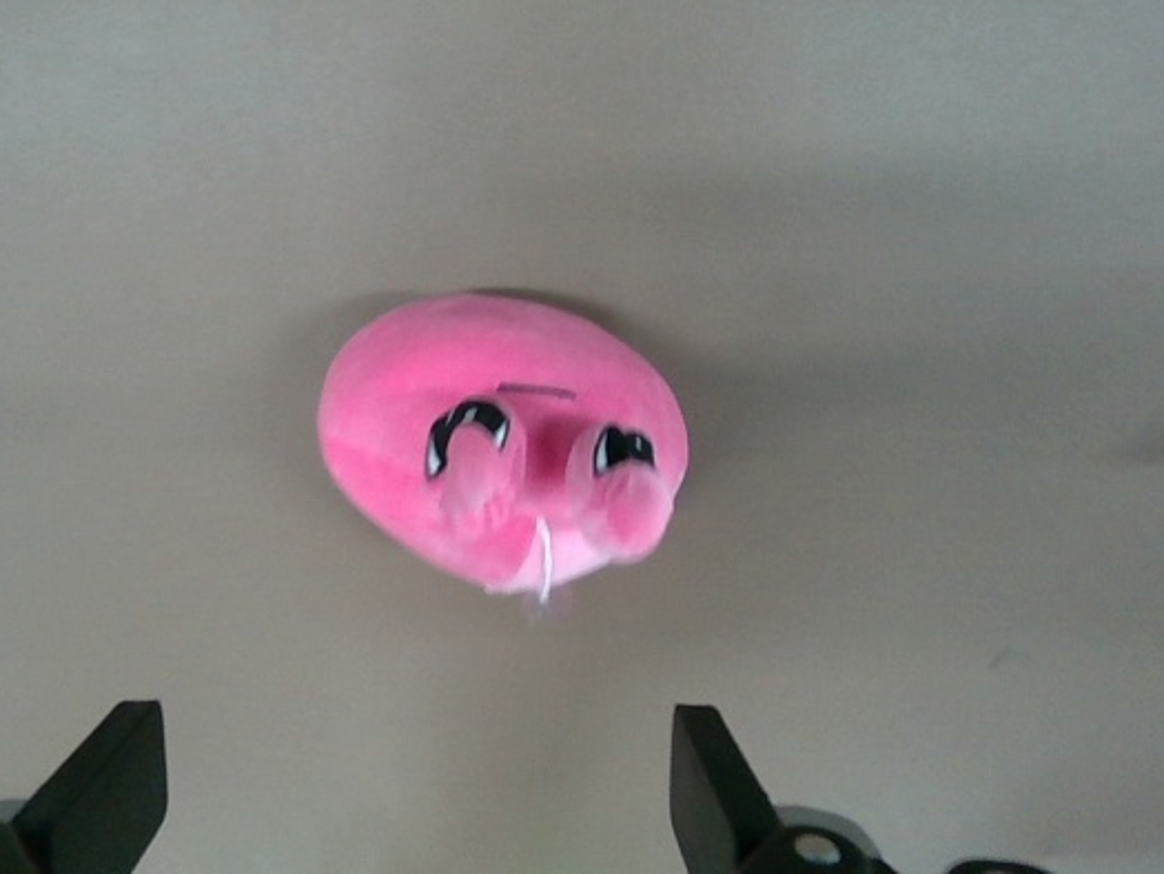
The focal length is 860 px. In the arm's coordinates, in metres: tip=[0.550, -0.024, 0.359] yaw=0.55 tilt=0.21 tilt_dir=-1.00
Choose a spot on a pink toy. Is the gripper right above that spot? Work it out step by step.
Pink toy: at (497, 431)
Where the gripper would land: (444, 451)
Gap right in the picture ≈ 0.020 m
Gap up in the picture ≈ 0.009 m
Picture right, in the arm's axes = (cos(yaw), sin(yaw)) = (cos(0.55), sin(0.55)) = (0.853, 0.523)
Picture up, in the arm's axes = (-sin(yaw), cos(yaw)) = (-0.523, 0.853)
Move = gap right × picture right + gap up × picture up = 0.020 × (0.853, 0.523) + 0.009 × (-0.523, 0.853) = (0.012, 0.018) m
Goal = tip + move = (0.550, -0.024) + (0.012, 0.018) = (0.562, -0.006) m
Length of the move = √(0.012² + 0.018²) = 0.022 m
Lined up (within 0.02 m)? 0.022 ≥ 0.02, so no
